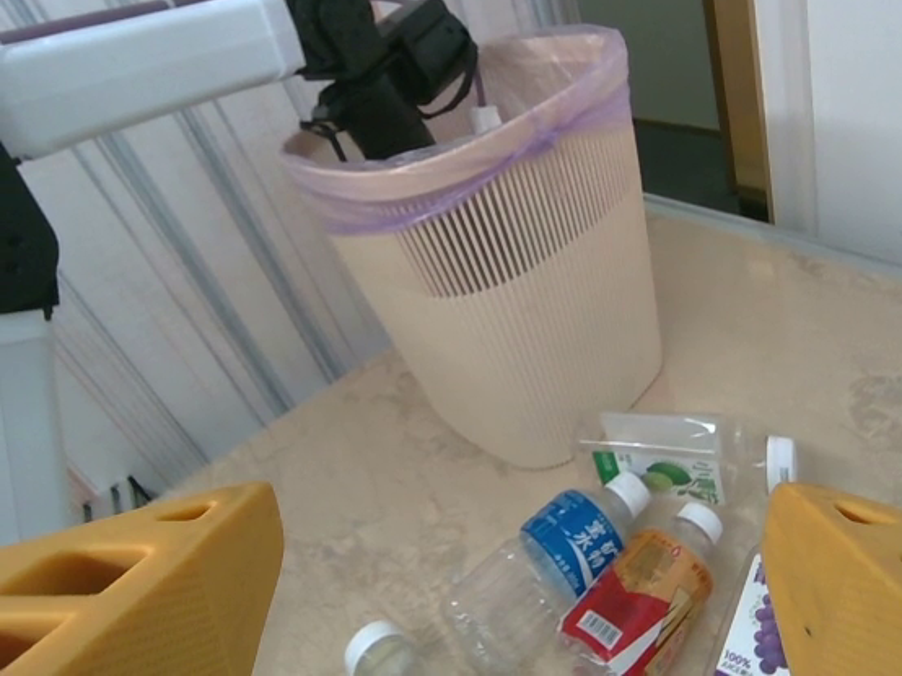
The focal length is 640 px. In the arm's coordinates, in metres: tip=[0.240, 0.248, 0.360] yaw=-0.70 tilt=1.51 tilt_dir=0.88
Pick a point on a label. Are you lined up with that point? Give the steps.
Label: pixel (639, 610)
Going straight down, the gripper lands: below the picture
Error right in the picture ≈ -0.010 m
Error up in the picture ≈ 0.159 m
Picture right, in the arm's axes = (cos(yaw), sin(yaw)) = (cos(-0.70), sin(-0.70)) = (0.765, -0.644)
Picture up, in the arm's axes = (-sin(yaw), cos(yaw)) = (0.644, 0.765)
Move = error right × picture right + error up × picture up = -0.010 × (0.765, -0.644) + 0.159 × (0.644, 0.765) = (0.095, 0.128) m
Target = tip + move = (0.240, 0.248) + (0.095, 0.128) = (0.335, 0.376) m
Length of the move = √(0.095² + 0.128²) = 0.159 m
Lined up (within 0.02 m)? 0.159 ≥ 0.02, so no
